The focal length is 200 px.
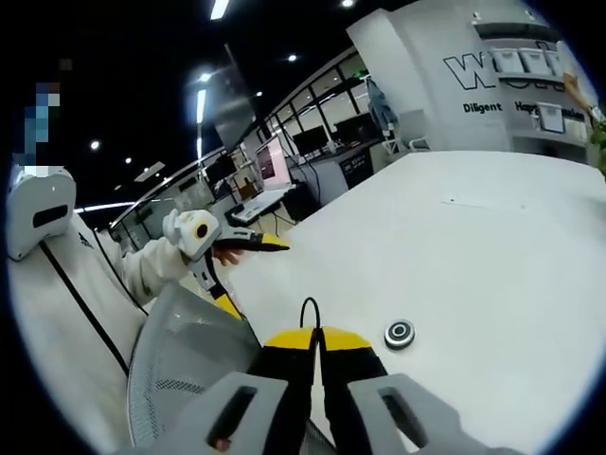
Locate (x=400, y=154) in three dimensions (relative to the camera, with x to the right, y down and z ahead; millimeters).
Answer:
(1089, -979, 2199)

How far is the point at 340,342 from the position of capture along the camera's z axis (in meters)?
0.08

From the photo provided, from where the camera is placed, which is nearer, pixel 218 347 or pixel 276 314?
pixel 218 347

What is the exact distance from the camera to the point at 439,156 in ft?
2.65

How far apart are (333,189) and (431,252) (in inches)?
87.56

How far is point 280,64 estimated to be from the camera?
9.233ft

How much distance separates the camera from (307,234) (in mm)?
652

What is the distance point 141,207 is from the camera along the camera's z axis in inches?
165.46

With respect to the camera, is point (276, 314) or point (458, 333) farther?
point (276, 314)

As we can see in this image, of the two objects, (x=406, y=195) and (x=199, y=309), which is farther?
(x=406, y=195)

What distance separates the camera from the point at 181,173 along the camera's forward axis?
4.76 m

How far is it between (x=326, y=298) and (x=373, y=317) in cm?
11.0

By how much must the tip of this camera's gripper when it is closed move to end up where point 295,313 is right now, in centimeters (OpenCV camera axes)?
(-3.7, 9.5, 24.2)

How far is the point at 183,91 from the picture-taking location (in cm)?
212.8

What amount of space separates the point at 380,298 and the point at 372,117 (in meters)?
2.67

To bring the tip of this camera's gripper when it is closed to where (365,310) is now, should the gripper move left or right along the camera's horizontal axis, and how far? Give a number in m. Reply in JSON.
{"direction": "right", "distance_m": 0.085}

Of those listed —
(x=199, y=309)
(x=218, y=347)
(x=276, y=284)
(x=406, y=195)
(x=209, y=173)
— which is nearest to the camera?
(x=218, y=347)

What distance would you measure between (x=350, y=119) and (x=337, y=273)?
343.5 cm

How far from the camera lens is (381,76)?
187.5 centimetres

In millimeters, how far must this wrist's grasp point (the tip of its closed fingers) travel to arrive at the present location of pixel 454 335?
213

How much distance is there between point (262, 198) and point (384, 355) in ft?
2.87

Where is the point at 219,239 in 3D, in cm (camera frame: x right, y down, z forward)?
(-16.1, 1.2, 31.9)

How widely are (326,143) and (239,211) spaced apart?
2306mm

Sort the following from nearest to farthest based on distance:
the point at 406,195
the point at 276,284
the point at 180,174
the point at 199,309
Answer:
the point at 199,309
the point at 276,284
the point at 406,195
the point at 180,174

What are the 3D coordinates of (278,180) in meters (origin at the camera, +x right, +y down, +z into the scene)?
(-0.158, -0.242, 0.904)

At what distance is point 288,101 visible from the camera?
435.0cm

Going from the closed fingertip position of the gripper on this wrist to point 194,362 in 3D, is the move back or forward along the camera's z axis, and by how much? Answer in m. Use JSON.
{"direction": "forward", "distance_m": 0.081}
